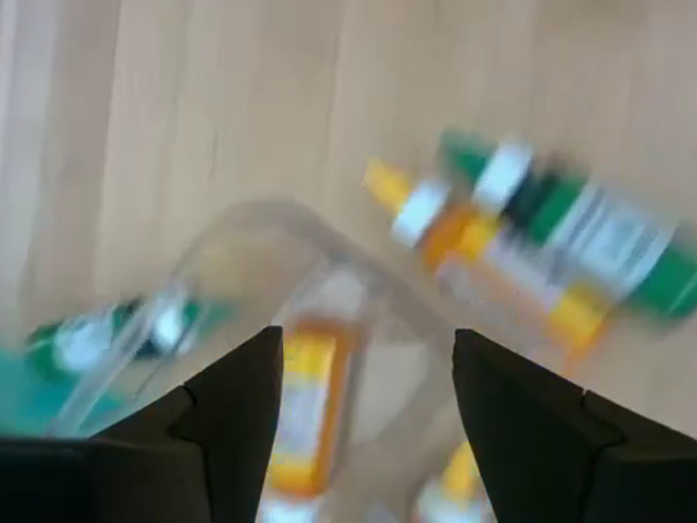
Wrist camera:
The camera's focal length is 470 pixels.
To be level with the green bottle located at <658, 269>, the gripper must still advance 0.069 m.
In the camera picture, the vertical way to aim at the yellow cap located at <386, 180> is up.
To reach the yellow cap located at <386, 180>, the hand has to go right.
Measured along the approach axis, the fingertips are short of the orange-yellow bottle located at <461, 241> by 0.091 m.
